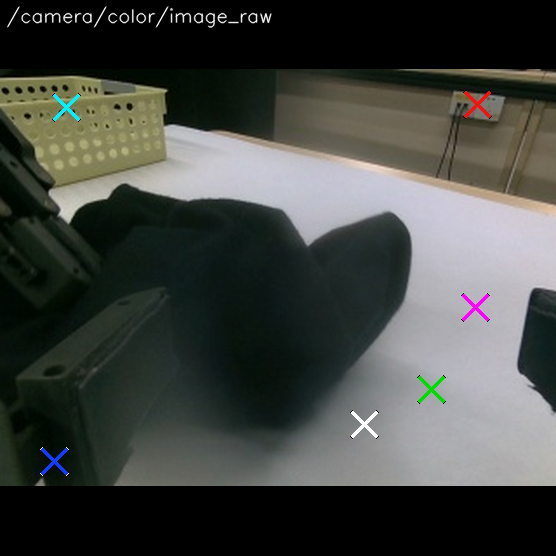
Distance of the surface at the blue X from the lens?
approximately 6.5 cm

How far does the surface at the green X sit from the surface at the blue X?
approximately 16.8 cm

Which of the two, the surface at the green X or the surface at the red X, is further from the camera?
the surface at the red X

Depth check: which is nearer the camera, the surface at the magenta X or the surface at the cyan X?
the surface at the magenta X

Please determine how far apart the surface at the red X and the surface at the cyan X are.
approximately 130.5 cm

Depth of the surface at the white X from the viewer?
approximately 17.0 cm

